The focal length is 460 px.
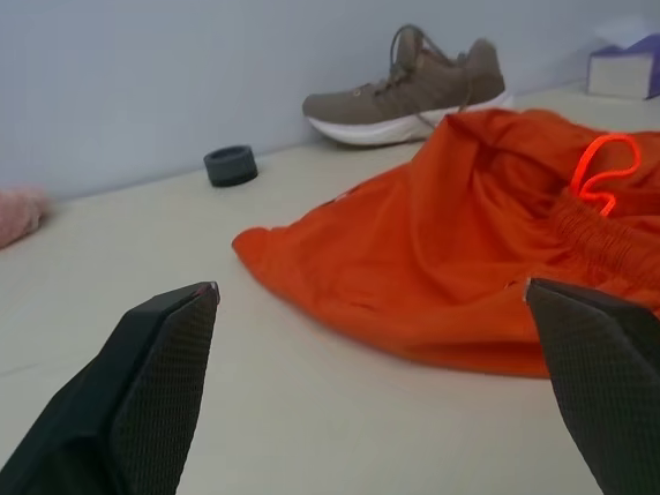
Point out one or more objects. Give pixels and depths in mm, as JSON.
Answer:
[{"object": "grey shoe", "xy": [412, 84], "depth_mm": 548}, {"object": "shorts", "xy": [487, 253], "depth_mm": 301}]

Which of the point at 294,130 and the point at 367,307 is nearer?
the point at 367,307

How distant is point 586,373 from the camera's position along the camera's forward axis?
0.08 metres

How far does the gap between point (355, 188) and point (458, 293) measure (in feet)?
0.53

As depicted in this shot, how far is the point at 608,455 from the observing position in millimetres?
74

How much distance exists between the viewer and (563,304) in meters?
0.09

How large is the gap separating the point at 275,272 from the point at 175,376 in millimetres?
252

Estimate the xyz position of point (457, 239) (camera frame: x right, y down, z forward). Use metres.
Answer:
(0.086, -0.005, 0.306)

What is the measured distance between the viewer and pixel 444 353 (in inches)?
9.11

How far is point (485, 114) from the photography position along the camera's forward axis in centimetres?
33.0

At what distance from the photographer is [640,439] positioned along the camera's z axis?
0.216 feet

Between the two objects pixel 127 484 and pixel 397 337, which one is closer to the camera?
pixel 127 484

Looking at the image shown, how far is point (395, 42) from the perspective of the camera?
0.55 m

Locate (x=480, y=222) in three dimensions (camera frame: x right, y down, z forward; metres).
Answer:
(0.105, -0.018, 0.315)

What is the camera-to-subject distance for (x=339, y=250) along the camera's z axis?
33.9cm

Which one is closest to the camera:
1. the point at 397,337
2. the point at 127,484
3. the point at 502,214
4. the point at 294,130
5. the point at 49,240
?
the point at 127,484

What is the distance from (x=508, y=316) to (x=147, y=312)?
192 millimetres

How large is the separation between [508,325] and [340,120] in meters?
0.42
